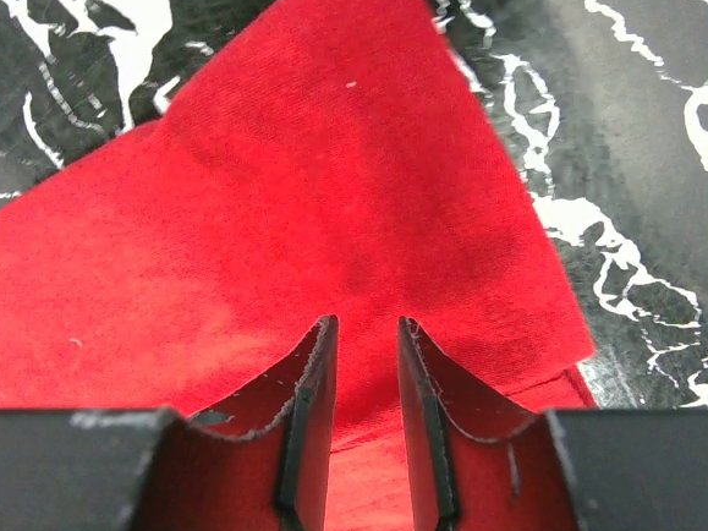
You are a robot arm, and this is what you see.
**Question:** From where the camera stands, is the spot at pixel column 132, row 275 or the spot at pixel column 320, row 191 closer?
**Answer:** spot at pixel column 320, row 191

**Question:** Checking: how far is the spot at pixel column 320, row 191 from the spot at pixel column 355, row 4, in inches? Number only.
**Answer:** 2.0

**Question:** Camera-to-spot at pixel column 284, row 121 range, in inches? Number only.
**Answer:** 5.0

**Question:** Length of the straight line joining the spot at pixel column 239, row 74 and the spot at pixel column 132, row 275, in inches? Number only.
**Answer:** 3.2

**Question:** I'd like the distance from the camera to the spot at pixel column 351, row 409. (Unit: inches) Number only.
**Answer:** 7.2

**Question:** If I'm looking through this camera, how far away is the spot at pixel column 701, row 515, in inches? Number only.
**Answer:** 1.2

